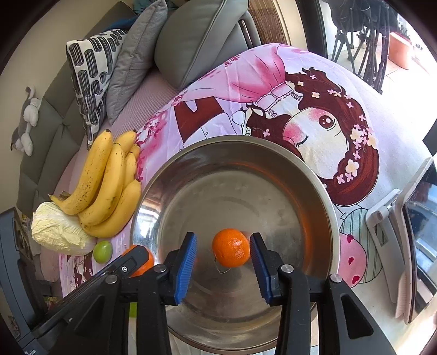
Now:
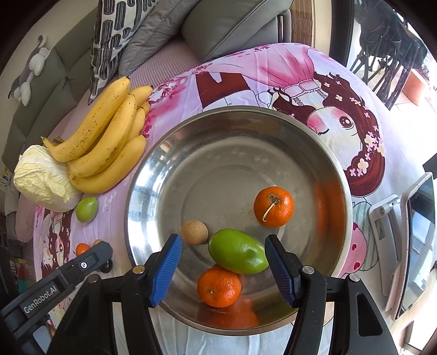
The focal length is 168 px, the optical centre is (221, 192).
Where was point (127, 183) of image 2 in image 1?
[130, 226]
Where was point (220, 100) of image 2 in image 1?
[197, 130]
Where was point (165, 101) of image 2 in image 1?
[151, 140]
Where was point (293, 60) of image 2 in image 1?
[263, 66]
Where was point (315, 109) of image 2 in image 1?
[290, 117]
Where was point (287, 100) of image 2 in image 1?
[261, 114]
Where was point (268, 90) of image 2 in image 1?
[241, 108]
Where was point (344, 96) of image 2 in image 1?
[321, 90]
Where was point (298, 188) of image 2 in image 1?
[281, 210]
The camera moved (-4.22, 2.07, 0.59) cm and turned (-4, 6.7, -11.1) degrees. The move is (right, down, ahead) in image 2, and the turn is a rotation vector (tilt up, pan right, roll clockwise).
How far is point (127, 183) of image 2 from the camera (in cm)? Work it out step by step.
In image 1: (130, 226)
Lens distortion: too large to triangulate
Depth ≈ 22.9 cm
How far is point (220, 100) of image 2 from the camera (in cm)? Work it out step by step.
In image 1: (197, 130)
Lens distortion: too large to triangulate
Depth ≈ 22.9 cm
